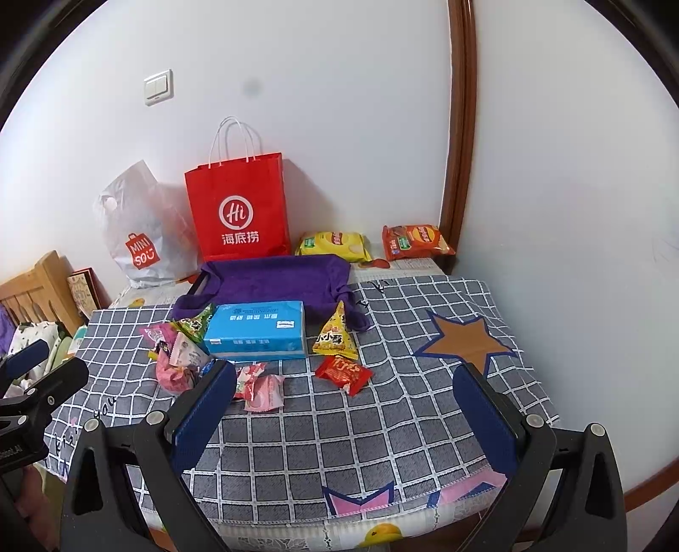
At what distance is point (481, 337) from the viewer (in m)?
0.420

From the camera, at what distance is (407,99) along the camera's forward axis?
0.533m

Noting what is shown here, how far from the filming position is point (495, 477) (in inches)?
8.40

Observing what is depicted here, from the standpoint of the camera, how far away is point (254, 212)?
0.556 metres

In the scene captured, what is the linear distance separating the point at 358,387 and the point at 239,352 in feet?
0.612

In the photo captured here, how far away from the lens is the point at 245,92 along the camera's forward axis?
0.465 metres

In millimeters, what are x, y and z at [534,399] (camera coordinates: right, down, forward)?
(293, 171, 299)

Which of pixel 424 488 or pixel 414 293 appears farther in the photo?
pixel 414 293

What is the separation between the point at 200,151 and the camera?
52.8cm

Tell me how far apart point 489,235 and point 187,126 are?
81.8cm

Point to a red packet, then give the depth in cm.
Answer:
[344,373], 35.0 cm

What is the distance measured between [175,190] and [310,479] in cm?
72.4

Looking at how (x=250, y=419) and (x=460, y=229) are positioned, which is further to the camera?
(x=460, y=229)

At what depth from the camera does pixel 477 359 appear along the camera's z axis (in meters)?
0.374

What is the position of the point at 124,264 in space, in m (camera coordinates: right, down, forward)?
(-0.587, -0.066, 0.513)

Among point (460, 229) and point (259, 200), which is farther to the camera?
point (460, 229)

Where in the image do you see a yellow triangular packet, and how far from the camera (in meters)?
(335,336), 0.394 meters

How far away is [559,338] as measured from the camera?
14.22 inches

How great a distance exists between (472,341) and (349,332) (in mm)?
219
